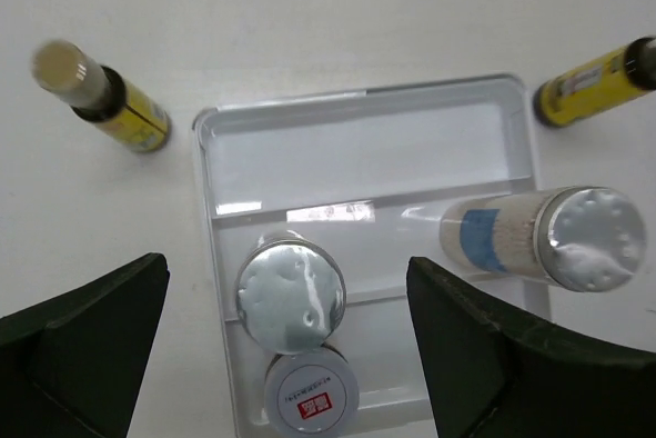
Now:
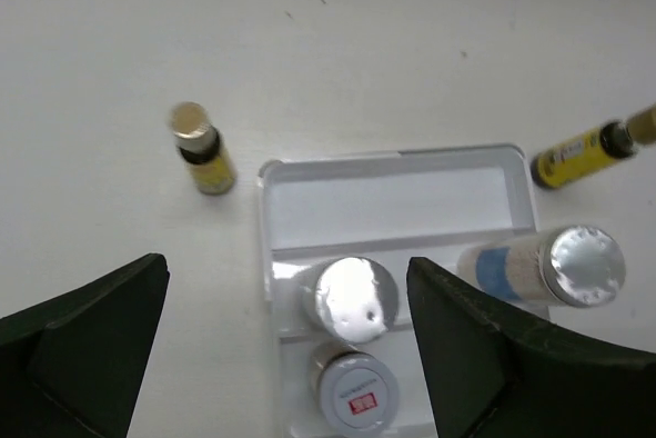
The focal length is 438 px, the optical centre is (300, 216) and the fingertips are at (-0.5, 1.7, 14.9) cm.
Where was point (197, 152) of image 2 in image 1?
[89, 108]
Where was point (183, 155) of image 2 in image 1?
[76, 112]
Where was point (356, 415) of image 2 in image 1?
[307, 419]
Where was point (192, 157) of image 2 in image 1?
[88, 113]
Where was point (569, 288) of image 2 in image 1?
[569, 268]
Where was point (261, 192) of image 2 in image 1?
[195, 149]
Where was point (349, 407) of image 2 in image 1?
[298, 410]
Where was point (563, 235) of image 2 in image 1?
[566, 200]
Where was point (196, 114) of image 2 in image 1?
[67, 58]
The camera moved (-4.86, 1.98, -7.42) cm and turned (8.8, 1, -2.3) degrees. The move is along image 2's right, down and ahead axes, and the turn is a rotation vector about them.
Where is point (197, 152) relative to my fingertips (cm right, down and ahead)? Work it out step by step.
In image 1: (89, 108)
Lens distortion: small
Corrected for the turn = (89, 108) rotated by (-8.8, -1, 2.3) degrees = (88, 168)
Shift in x = 88 − 197 = -109 px
Pixels from centre = 88 − 300 = -212 px
Depth = (focal length × move right − pixels from centre × move ahead) ÷ shift = (438 × (-4.86) − (-212) × (-7.42)) ÷ (-109) = (-2128.68 − 1573.04) ÷ (-109) = -3701.72 ÷ (-109) = 34.0 cm
Right of the camera = (x − centre x) × depth ÷ focal length = (197 − 300) × 34.0 ÷ 438 = -8.0 cm
Down from the camera = (y − centre y) × depth ÷ focal length = (152 − 216) × 34.0 ÷ 438 = -5.0 cm
Offset = (right, down, depth) − fingertips = (-8.0, -5.0, 34.0) − (-0.5, 1.7, 14.9) = (-7.5, -6.7, 19.1) cm
Between the fingers? no
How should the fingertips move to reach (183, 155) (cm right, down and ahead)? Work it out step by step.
In image 1: (76, 112)
Lens distortion: small
Corrected for the turn = (76, 112) rotated by (-8.8, -1, 2.3) degrees = (75, 172)
Shift in x = 75 − 183 = -108 px
Pixels from centre = 75 − 300 = -225 px
Depth = (focal length × move right − pixels from centre × move ahead) ÷ shift = (438 × (-4.86) − (-225) × (-7.42)) ÷ (-108) = (-2128.68 − 1669.5) ÷ (-108) = -3798.18 ÷ (-108) = 35.2 cm
Right of the camera = (x − centre x) × depth ÷ focal length = (183 − 300) × 35.2 ÷ 438 = -9.4 cm
Down from the camera = (y − centre y) × depth ÷ focal length = (155 − 216) × 35.2 ÷ 438 = -4.9 cm
Offset = (right, down, depth) − fingertips = (-9.4, -4.9, 35.2) − (-0.5, 1.7, 14.9) = (-8.9, -6.6, 20.3) cm
Between the fingers? no
